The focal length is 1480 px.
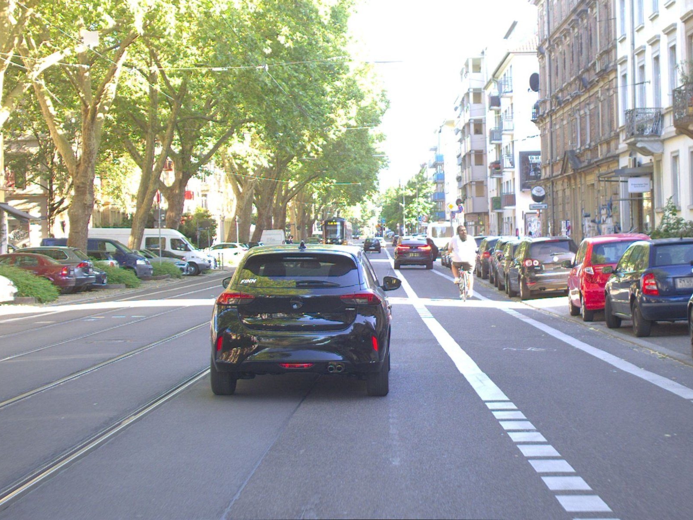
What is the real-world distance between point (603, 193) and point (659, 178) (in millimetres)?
16316

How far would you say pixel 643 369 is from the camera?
17407mm

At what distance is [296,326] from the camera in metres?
13.3

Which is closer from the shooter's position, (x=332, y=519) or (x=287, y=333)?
(x=332, y=519)

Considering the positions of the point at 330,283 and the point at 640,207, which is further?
the point at 640,207

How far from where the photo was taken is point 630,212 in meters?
60.4

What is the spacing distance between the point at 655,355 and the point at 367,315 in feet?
24.0

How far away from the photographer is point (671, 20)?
5192cm

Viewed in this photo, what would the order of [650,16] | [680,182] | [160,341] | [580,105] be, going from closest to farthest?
[160,341] < [680,182] < [650,16] < [580,105]

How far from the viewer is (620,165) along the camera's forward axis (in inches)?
2479

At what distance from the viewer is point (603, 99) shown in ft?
225

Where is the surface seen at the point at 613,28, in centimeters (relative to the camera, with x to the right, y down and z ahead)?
(1147, -987, 6350)

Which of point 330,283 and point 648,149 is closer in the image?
point 330,283

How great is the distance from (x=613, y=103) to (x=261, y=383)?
52660 mm

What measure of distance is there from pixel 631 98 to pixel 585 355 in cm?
4205

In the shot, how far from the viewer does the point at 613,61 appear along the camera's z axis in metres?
64.2

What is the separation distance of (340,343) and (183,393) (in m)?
2.27

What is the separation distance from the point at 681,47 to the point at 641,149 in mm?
4524

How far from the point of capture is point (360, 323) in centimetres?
1343

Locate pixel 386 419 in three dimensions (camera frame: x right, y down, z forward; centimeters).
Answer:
(35, 135, 1270)

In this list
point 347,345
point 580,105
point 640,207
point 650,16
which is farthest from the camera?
point 580,105

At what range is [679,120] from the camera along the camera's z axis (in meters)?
51.2

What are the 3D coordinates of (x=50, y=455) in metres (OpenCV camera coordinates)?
(-2.08, 1.36, 10.45)
